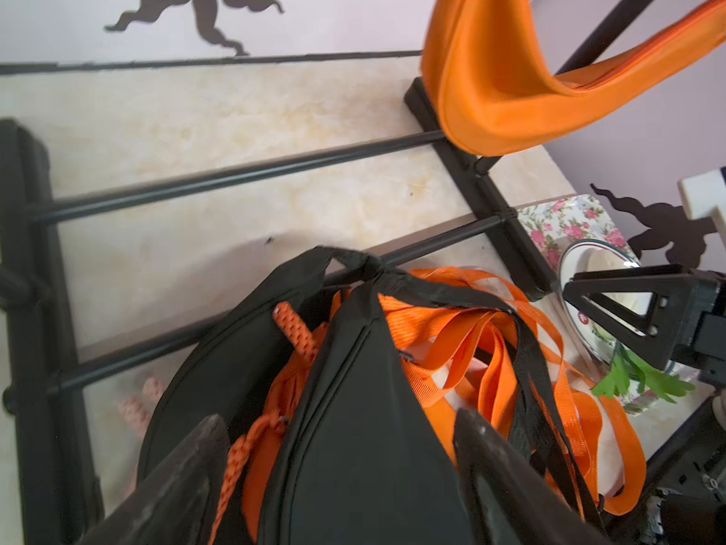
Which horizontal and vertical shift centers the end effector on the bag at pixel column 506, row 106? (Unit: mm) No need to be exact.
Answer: Right 138 millimeters / up 76 millimeters.
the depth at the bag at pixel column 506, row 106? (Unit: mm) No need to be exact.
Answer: 255 millimeters.
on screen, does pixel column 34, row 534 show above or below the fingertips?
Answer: Below.
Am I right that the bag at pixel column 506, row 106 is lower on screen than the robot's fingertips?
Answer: No.
